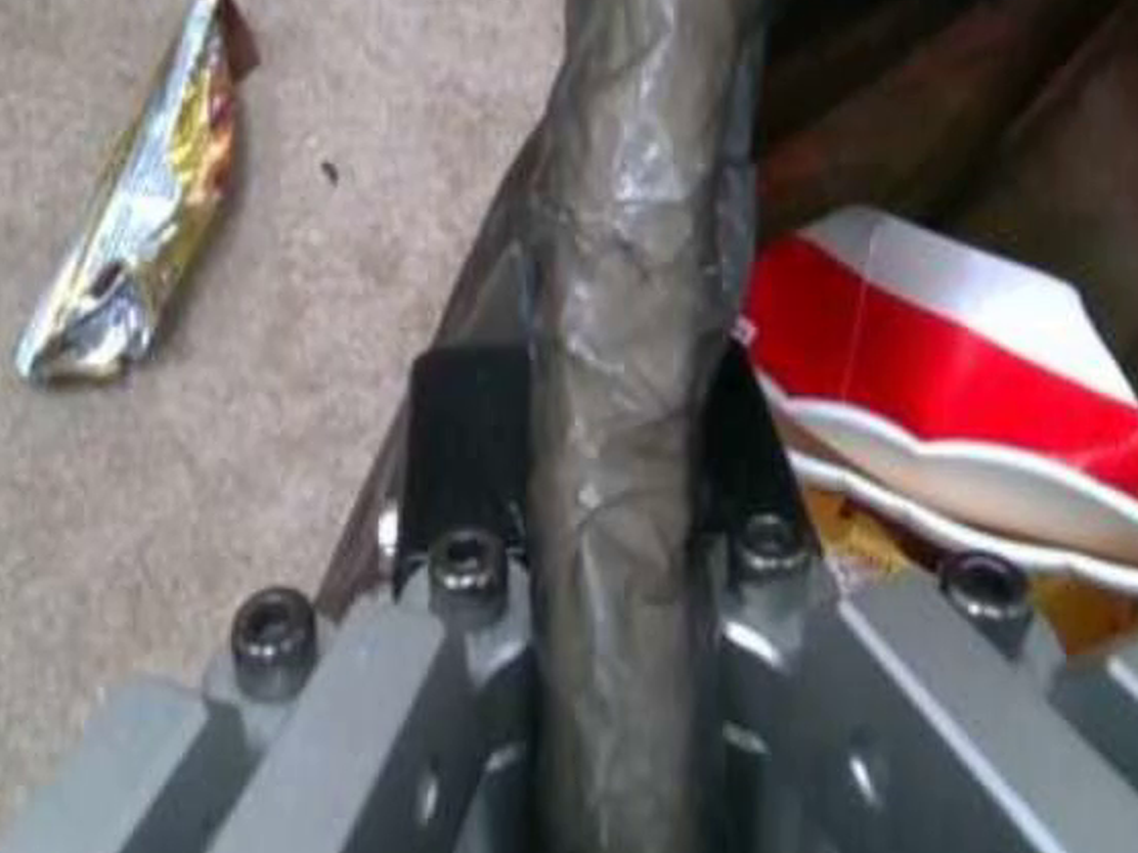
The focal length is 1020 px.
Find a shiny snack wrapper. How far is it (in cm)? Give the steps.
Pixel: (166, 178)
Edge pixels: (69, 379), (244, 21)
Size in pixels = sqrt((244 - 69)^2 + (379 - 21)^2) = 398 px
Real size ≈ 18.9 cm
Distance = focal length * real size / size in pixels = 1020 * 18.9 / 398 = 48.4 cm
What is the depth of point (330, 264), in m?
0.50
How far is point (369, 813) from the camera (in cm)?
7.7
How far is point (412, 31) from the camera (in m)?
0.59
